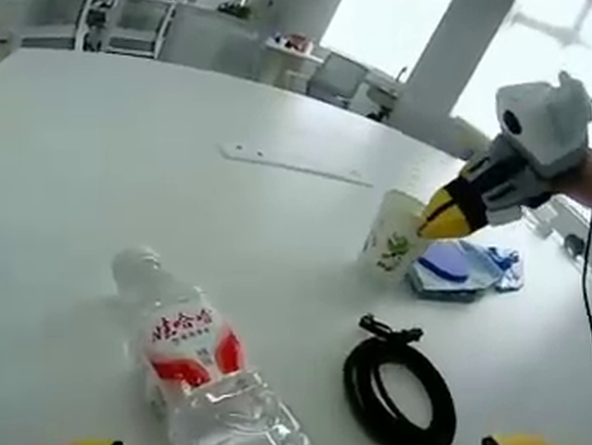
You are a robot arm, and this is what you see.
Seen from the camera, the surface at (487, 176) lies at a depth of 300 mm.
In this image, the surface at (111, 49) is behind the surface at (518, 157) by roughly 2052 mm.
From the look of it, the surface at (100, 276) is 235 mm from the camera.
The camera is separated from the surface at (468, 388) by 291 mm.
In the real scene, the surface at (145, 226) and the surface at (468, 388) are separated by 335 mm, point to point.
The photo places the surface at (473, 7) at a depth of 2604 mm.
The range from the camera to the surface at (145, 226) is 301 mm.
